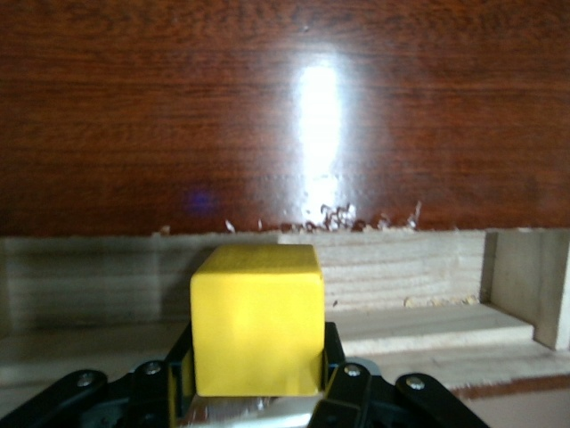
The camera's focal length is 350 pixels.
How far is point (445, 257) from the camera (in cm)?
23.1
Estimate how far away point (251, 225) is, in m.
0.118
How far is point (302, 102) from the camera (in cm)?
11.7
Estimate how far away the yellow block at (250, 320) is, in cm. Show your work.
Real size ≈ 5.1 cm
Edges: (191, 321), (323, 319)
Apparent size = √((323 - 191)² + (321 - 319)²) = 132 px
Depth = focal length · real size / apparent size = 350 · 5.1 / 132 = 13.5 cm
